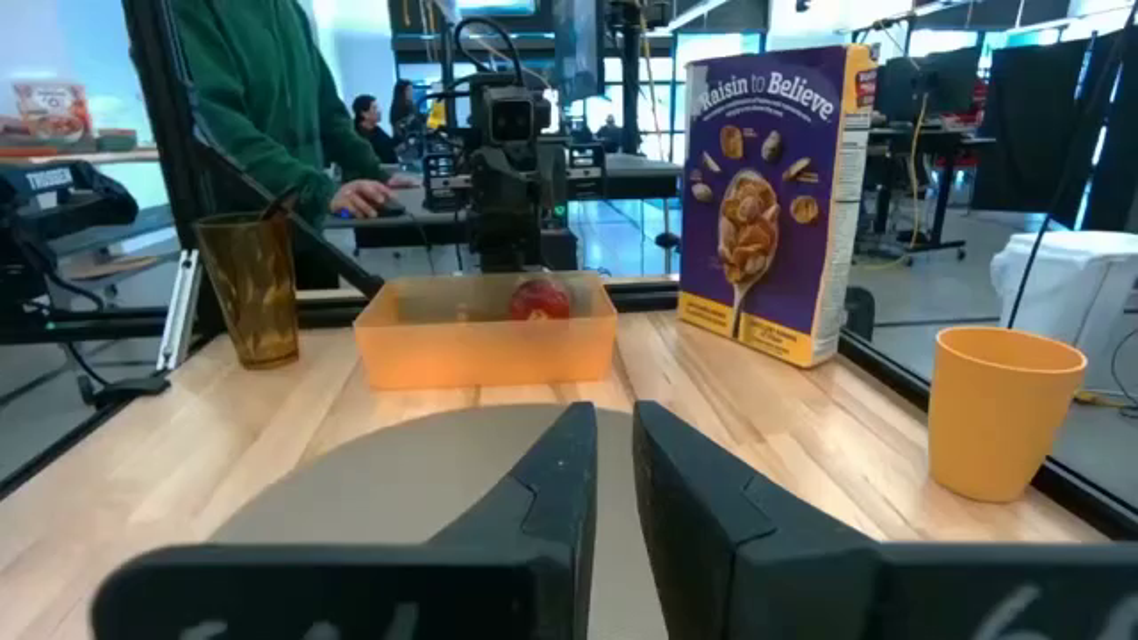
If the arm's fingers were set just wide enough for the box at column 779, row 105, would they be too narrow for the orange cup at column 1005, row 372?
Options: yes | no
no
Is it false that the orange cup sits left of the photo's centre?
Options: no | yes
yes
Does the orange cup fall short of being as close to the camera as the red apple?
Options: no | yes
no
Which horizontal direction in the image must a gripper holding the red apple go to deliver it to the orange cup, right or left?
Options: right | left
right
On a crowded shelf, which would be harder to squeeze into a gap, the box at column 779, row 105 or the orange cup?
Options: the box | the orange cup
the box
Assuming the orange cup and the red apple were identical in real size, which would cover fewer pixels, the red apple or the orange cup?
Options: the orange cup | the red apple
the red apple
